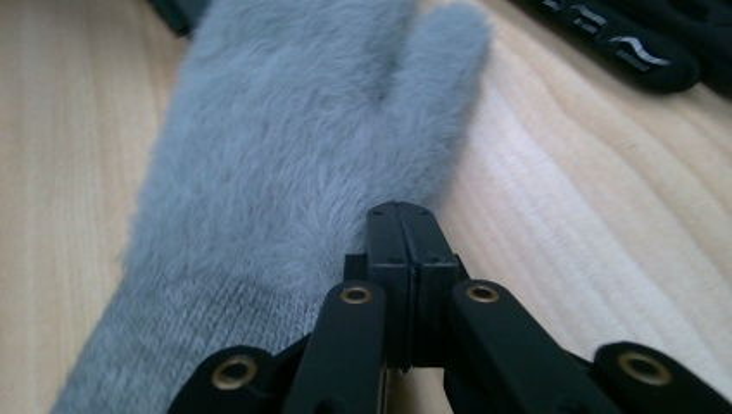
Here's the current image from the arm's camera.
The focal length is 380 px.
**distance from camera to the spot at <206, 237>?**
0.110 m.

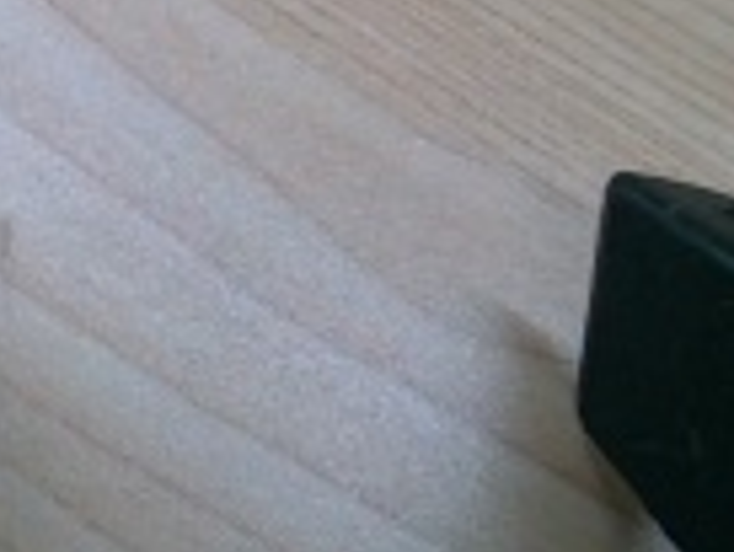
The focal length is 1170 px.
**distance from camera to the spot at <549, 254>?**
0.120 m.

